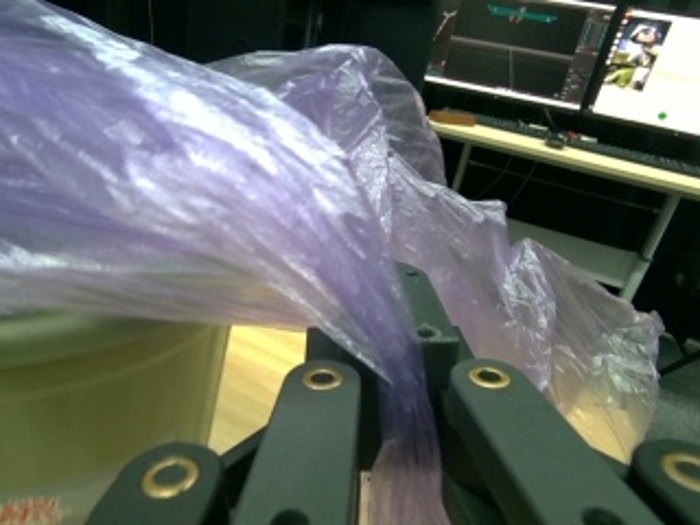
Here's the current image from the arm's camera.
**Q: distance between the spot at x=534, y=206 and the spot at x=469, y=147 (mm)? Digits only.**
410

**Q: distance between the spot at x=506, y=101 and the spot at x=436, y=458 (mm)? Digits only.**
1912

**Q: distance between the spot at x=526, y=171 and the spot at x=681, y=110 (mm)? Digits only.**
543

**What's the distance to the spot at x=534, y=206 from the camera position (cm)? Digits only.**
201

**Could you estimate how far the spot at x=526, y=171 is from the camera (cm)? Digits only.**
197

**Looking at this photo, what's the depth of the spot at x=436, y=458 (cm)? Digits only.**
8

